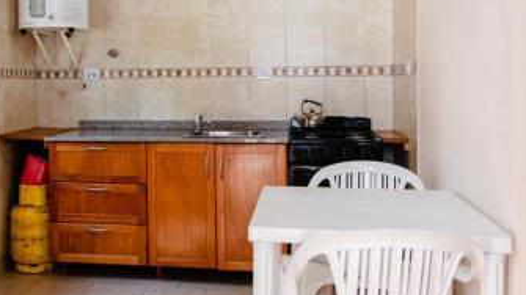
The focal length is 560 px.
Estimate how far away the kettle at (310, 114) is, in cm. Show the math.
Opposite edges: (311, 99), (311, 127)
Real size ≈ 18.6 cm
Size in the image = 127 - 99 = 28 px
Distance = focal length × real size / size in the image = 560 × 18.6 / 28 = 372.0 cm
